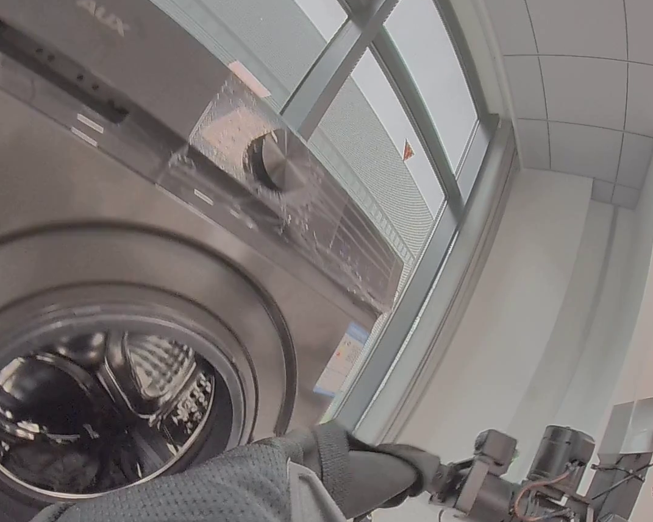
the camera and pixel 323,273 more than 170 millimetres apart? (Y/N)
Y
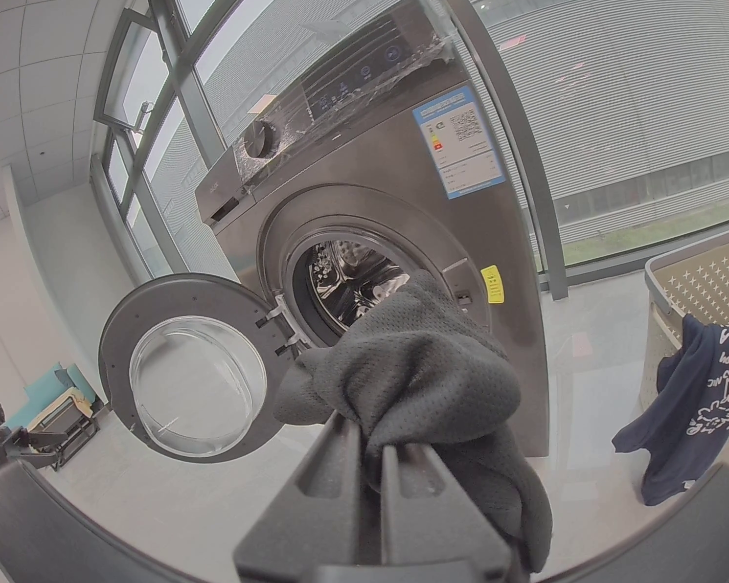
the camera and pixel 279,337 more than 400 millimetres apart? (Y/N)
Y
